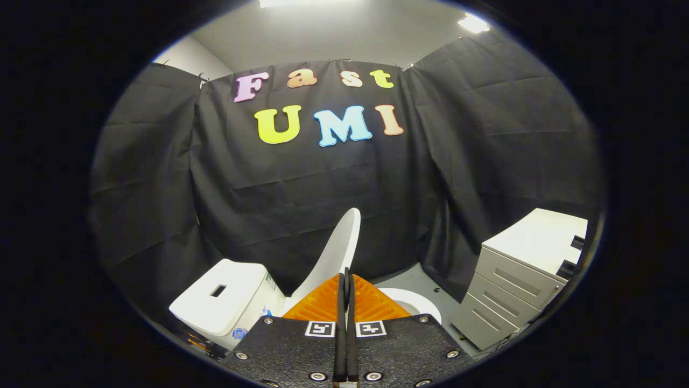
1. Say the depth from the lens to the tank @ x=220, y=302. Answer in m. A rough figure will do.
about 0.25 meters
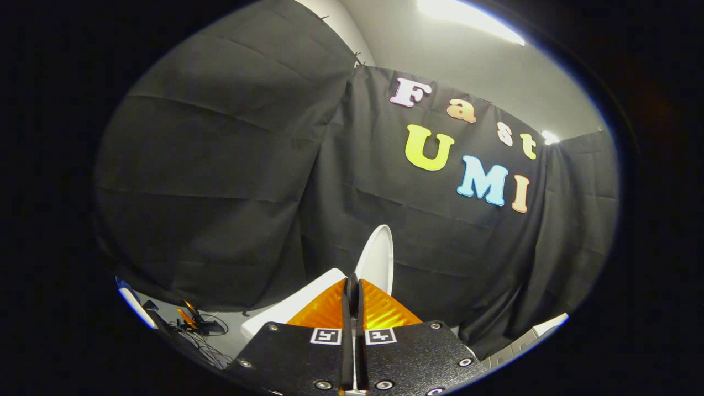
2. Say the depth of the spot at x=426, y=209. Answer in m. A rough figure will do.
about 1.00 meters
